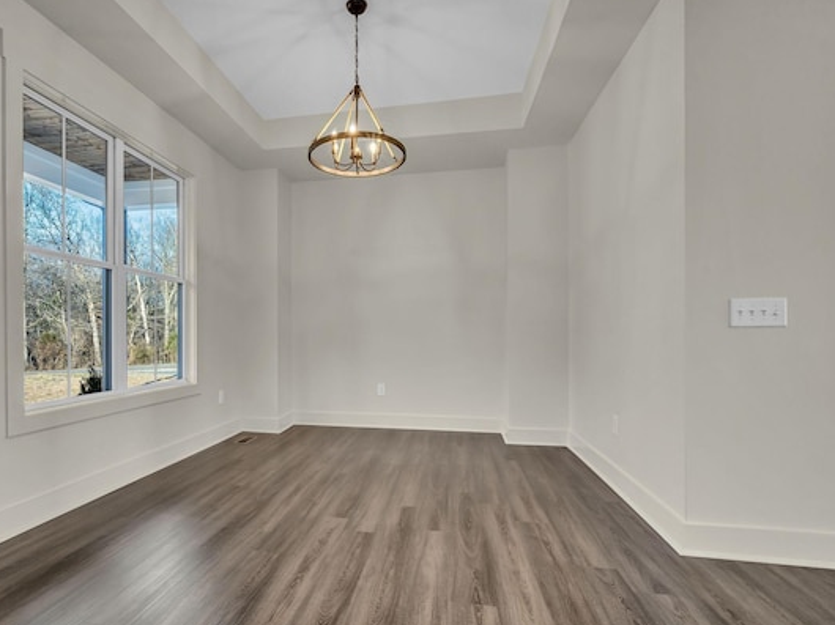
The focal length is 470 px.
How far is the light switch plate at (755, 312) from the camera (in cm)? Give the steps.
Edges: (729, 312), (788, 312)
Physical span ≈ 26.4 cm
Apparent span = 788 − 729 = 59 px
Depth = focal length × physical span / apparent span = 470 × 26.4 / 59 = 210.3 cm
